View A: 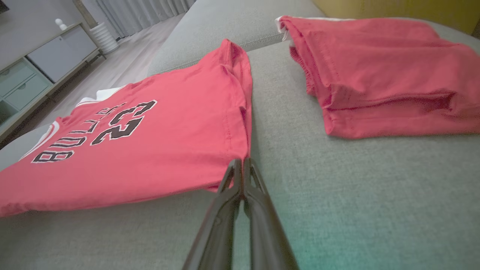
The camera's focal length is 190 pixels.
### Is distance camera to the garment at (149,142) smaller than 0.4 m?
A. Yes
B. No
A. Yes

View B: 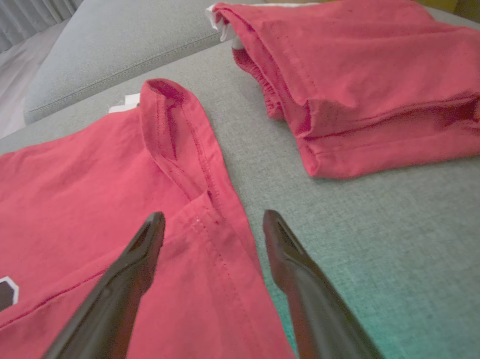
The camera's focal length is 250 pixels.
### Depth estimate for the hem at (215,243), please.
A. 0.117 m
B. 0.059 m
A. 0.117 m

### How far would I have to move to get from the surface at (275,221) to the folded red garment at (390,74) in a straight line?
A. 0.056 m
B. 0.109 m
B. 0.109 m

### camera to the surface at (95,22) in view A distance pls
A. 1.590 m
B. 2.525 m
B. 2.525 m

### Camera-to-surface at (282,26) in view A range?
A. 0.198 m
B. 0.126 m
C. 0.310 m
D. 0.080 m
A. 0.198 m

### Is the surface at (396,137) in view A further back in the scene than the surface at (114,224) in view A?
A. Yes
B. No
B. No

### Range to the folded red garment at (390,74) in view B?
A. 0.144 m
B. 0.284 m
A. 0.144 m

